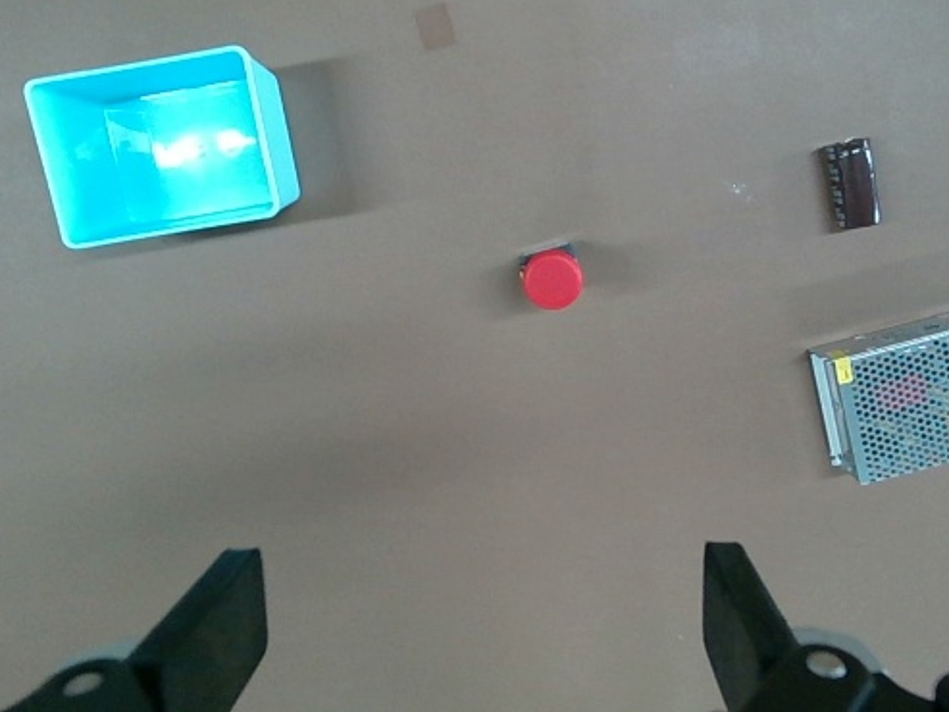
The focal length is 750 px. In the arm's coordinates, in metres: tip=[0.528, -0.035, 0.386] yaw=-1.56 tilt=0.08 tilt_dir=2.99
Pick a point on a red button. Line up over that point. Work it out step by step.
Red button: at (553, 278)
Going straight down, the gripper lands at: (525, 295)
Offset right in the picture ≈ 0.018 m
Offset up in the picture ≈ 0.011 m
Picture right, in the arm's axes = (cos(yaw), sin(yaw)) = (cos(-1.56), sin(-1.56)) = (0.011, -1.000)
Picture up, in the arm's axes = (-sin(yaw), cos(yaw)) = (1.000, 0.011)
Move = offset right × picture right + offset up × picture up = 0.018 × (0.011, -1.000) + 0.011 × (1.000, 0.011) = (0.011, -0.018) m
New position = tip + move = (0.528, -0.035) + (0.011, -0.018) = (0.539, -0.053) m
Length of the move = √(0.011² + (-0.018)²) = 0.021 m
Already lined up (within 0.02 m)? 0.021 ≥ 0.02, so no
